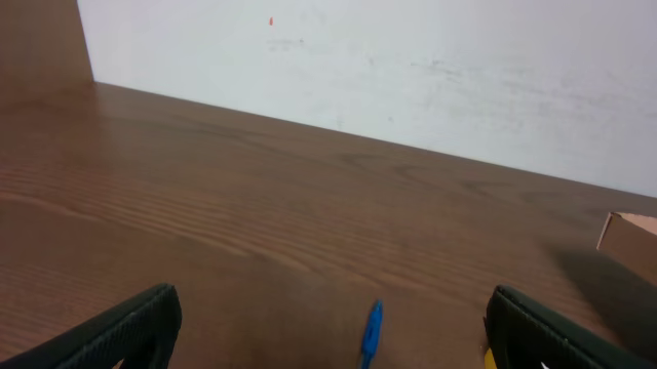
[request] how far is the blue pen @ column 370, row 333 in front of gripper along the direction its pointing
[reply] The blue pen @ column 370, row 333 is 12.0 cm ahead.
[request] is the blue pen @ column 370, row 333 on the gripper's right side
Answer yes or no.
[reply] yes
